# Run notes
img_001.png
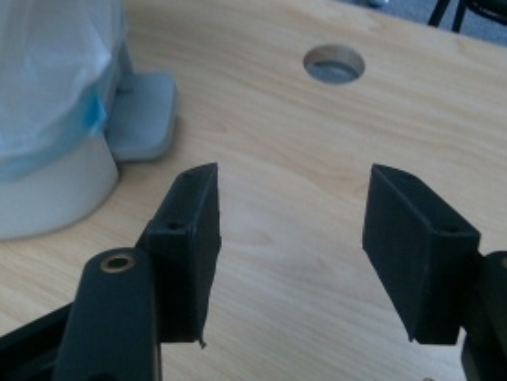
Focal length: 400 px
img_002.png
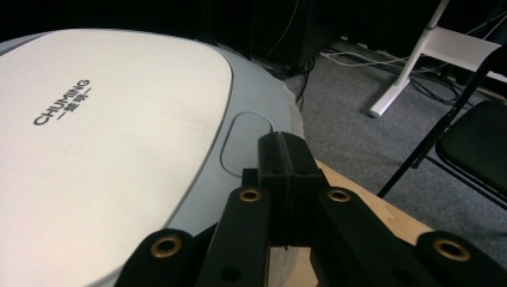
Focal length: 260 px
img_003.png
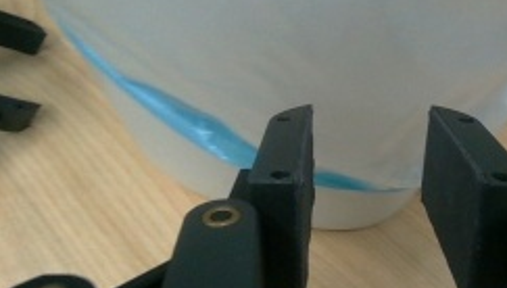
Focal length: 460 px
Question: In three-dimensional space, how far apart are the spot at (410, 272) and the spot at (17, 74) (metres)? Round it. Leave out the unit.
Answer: 0.28

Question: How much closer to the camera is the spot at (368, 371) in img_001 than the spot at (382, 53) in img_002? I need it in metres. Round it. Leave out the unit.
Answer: 1.68

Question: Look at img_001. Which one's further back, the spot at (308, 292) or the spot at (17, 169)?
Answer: spot at (308, 292)

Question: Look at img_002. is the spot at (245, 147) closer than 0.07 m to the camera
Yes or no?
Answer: No

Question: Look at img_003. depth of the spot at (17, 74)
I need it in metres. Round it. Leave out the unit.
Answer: 0.33

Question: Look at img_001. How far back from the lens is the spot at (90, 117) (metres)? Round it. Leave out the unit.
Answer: 0.19

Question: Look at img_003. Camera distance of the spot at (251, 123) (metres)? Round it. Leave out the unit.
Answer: 0.13

